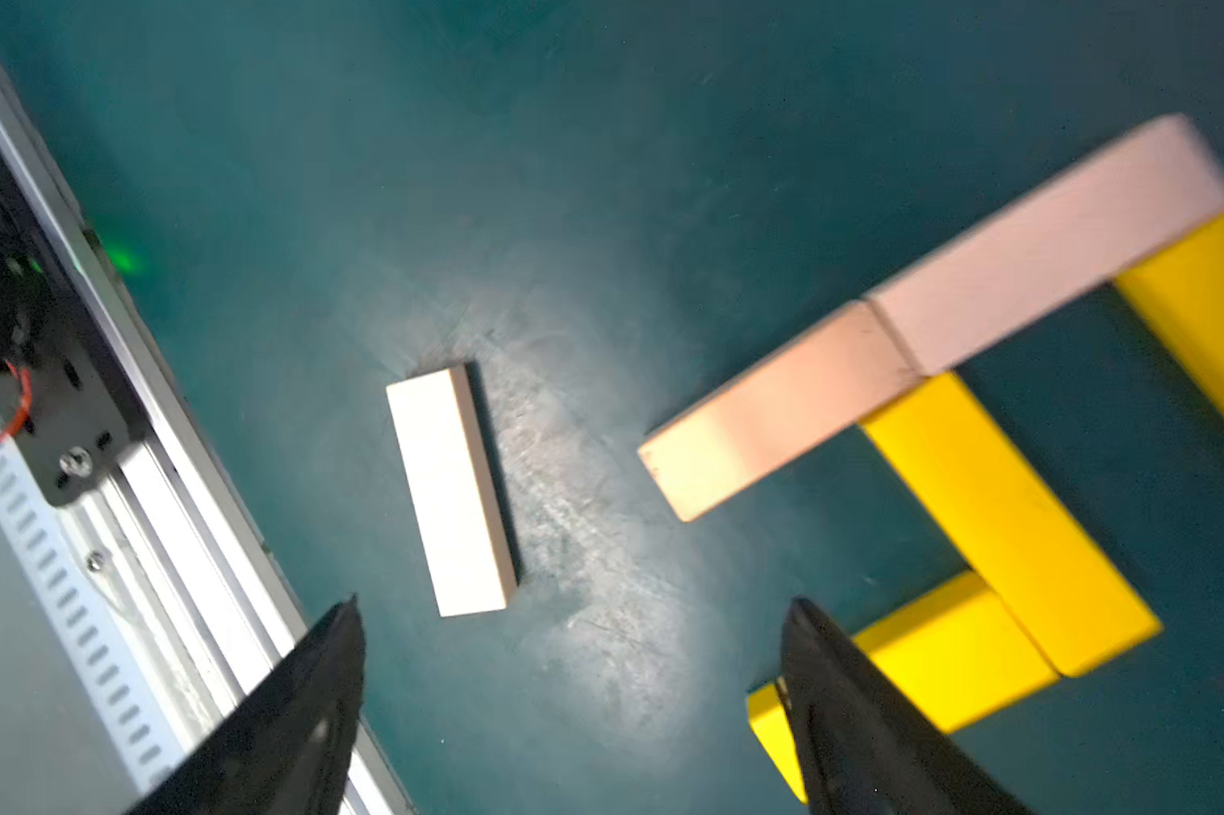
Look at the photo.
The width across the loose tan block works out to 34 millimeters.
